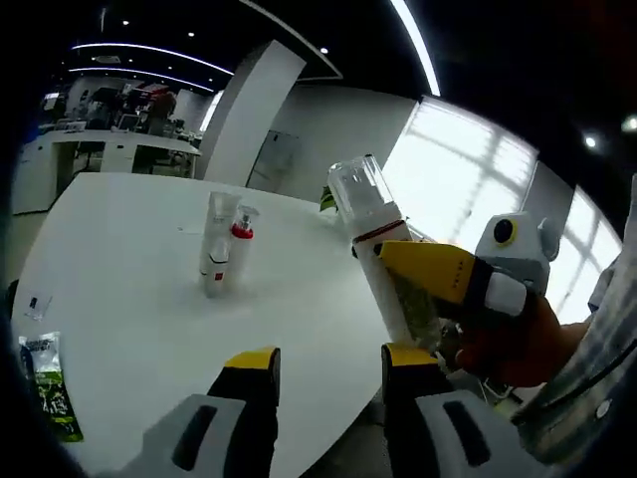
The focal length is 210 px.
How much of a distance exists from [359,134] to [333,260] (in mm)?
2398

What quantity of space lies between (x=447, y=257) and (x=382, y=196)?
4.6 cm

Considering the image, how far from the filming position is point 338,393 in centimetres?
28.1

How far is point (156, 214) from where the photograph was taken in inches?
18.32

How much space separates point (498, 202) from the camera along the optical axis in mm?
1728

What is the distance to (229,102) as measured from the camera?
1.945m

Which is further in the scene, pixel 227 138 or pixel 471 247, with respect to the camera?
pixel 227 138

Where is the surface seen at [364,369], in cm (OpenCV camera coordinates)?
(7.0, 22.6, 35.2)

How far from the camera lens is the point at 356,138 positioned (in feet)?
8.320

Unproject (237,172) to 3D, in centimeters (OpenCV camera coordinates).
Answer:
(-124.9, -108.4, 256.2)

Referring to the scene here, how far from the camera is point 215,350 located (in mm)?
254

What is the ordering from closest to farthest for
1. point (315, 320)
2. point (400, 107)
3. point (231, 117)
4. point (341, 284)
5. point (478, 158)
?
point (315, 320) → point (341, 284) → point (478, 158) → point (231, 117) → point (400, 107)

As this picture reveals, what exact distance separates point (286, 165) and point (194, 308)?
10.500 ft

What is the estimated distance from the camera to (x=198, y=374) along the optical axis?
20.4cm

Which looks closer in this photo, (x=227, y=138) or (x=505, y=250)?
(x=505, y=250)

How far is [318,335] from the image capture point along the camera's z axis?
0.395m

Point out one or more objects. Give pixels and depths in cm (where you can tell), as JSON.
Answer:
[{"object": "white pillar", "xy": [244, 110], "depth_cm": 205.0}, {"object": "round white table", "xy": [129, 259]}, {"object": "green sachet", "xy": [45, 383]}, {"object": "white bottle", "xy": [382, 283], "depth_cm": 10.2}]

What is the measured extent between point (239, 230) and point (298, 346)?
0.751ft
